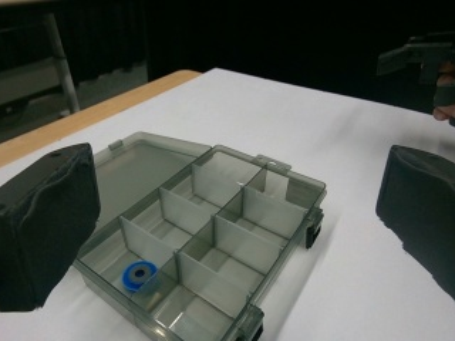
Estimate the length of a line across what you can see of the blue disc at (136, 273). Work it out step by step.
True size: about 2.8 cm
Edge pixels: (124, 286), (149, 261)
Size in pixels = sqrt((149 - 124)^2 + (286 - 261)^2) = 35 px
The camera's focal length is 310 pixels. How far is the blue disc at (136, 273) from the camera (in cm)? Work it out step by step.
Distance = focal length * true size / size in pixels = 310 * 2.8 / 35 = 24.8 cm
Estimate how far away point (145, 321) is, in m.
0.19
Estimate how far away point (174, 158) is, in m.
0.39
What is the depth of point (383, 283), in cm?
25.7
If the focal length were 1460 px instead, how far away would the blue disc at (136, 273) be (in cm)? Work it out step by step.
Distance = focal length * true size / size in pixels = 1460 * 2.8 / 35 = 116.8 cm
